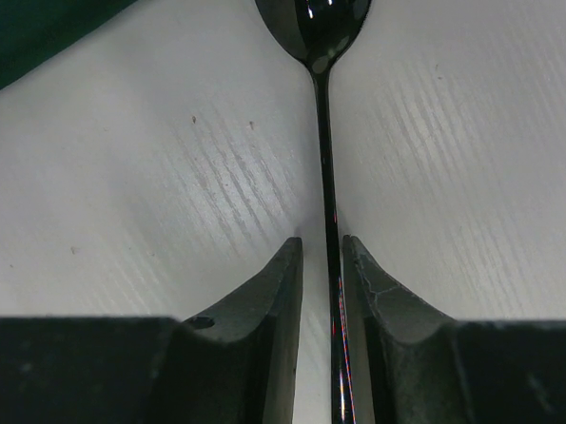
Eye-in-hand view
Prompt: How far past the fingertips, in the pointing direction, is the dark spoon @ 312,0?
[A] 2.6 cm
[B] 4.3 cm
Response: [B]

Prompt: What is the fingertip distance to the green cloth @ 7,14?
[A] 6.0 cm
[B] 12.6 cm
Response: [B]

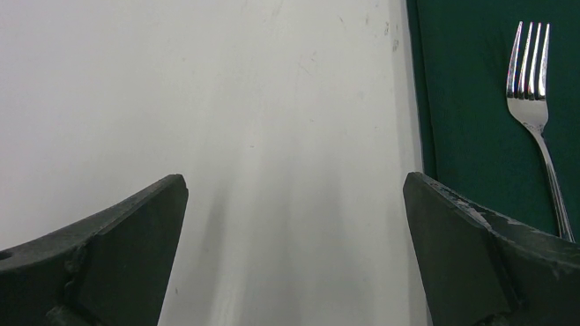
Prompt: How far past the fingertips, in the pointing direction, is the ornate silver fork @ 526,79?
[A] 6.4 cm
[B] 9.6 cm
Response: [B]

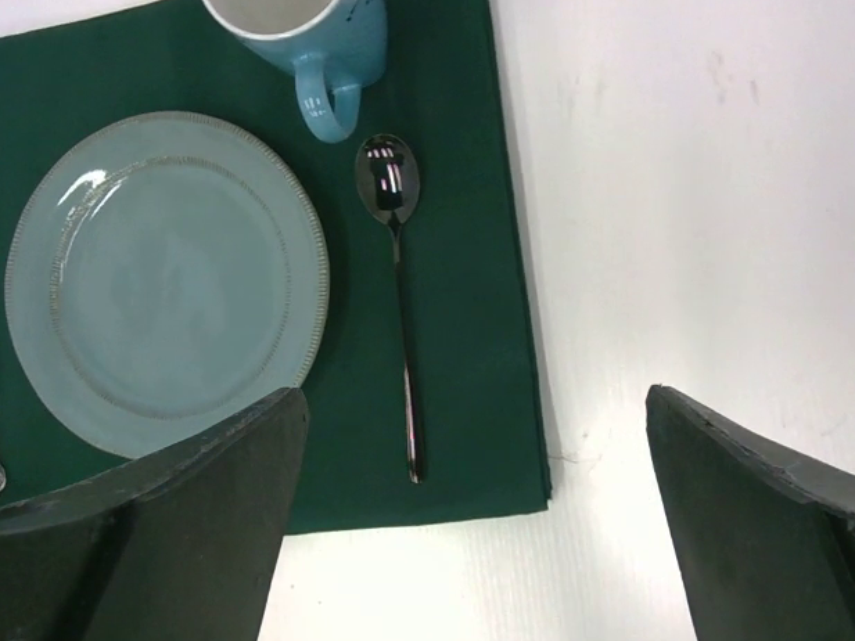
Prompt: How far past the fingertips, in the pointing direction, is the blue mug @ 316,33?
[A] 39.9 cm
[B] 20.8 cm
Response: [B]

